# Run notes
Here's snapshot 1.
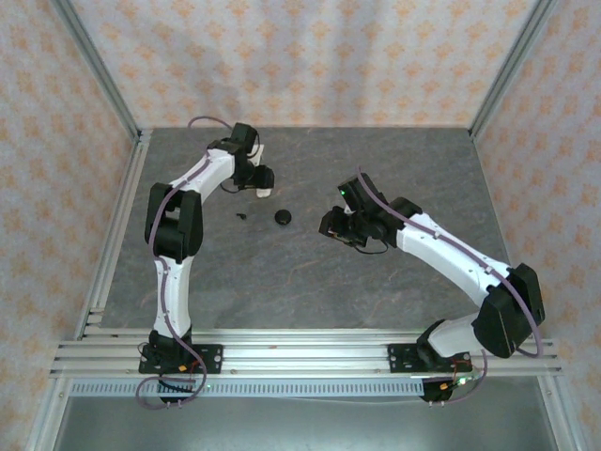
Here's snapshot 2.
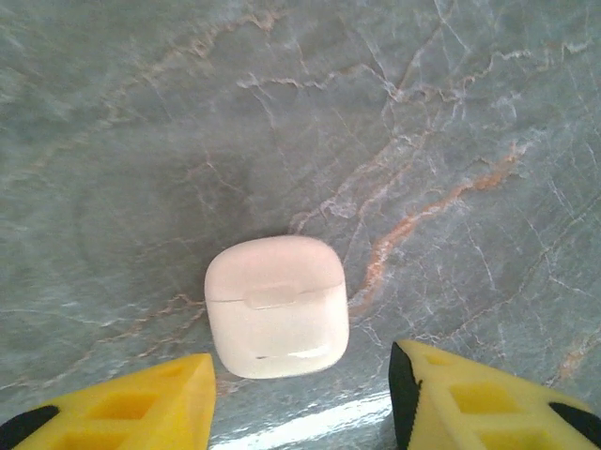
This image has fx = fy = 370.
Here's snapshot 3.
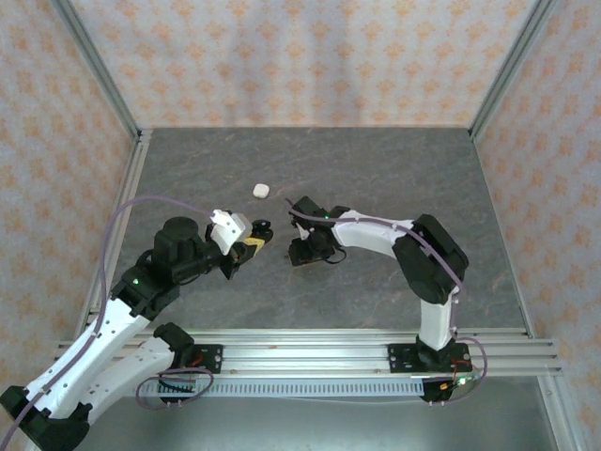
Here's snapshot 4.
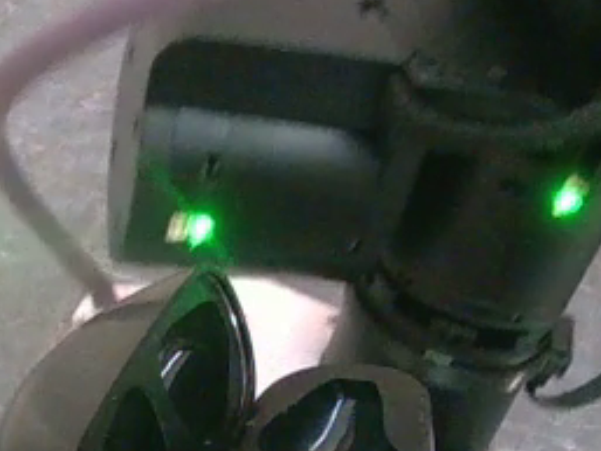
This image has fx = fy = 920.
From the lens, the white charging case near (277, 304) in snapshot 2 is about 12 cm away.
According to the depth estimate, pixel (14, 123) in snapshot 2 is 11 cm from the camera.
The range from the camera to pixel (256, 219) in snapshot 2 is 13 cm.
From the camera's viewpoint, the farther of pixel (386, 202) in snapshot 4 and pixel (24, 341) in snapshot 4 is pixel (24, 341) in snapshot 4.
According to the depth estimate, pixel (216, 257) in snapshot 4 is 20 cm from the camera.
